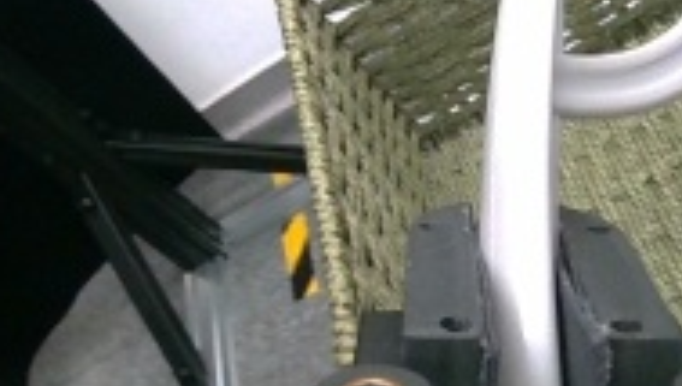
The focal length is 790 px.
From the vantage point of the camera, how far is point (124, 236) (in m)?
1.240

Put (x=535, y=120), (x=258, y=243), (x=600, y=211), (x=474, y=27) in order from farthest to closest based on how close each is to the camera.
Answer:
(x=258, y=243)
(x=474, y=27)
(x=600, y=211)
(x=535, y=120)

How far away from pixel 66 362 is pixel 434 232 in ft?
4.813

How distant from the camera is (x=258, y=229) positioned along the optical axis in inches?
54.84

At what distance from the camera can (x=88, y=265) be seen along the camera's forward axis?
1380 mm

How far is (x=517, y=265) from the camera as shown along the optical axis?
0.300 feet

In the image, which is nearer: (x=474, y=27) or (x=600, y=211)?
(x=600, y=211)

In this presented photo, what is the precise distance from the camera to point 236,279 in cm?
135.0

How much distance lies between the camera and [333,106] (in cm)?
28.3

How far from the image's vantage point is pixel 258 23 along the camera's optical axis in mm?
1452

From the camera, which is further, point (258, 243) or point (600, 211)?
point (258, 243)

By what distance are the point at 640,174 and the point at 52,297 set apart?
120.3 cm

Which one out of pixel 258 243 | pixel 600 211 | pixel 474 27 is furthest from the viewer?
pixel 258 243

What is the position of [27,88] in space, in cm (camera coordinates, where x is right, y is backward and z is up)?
(-43.3, -115.6, 14.4)

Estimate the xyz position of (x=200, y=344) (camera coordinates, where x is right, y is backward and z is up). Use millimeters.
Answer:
(-225, -1303, -249)

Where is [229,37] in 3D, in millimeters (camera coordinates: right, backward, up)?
(-195, -1453, 277)

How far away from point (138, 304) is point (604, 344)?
1.186 metres

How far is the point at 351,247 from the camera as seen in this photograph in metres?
0.223

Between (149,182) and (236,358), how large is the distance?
0.321 metres

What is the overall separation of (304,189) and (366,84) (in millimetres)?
1046

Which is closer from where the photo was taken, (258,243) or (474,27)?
(474,27)

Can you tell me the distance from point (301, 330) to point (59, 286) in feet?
1.409

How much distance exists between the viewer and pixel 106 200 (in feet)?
4.134
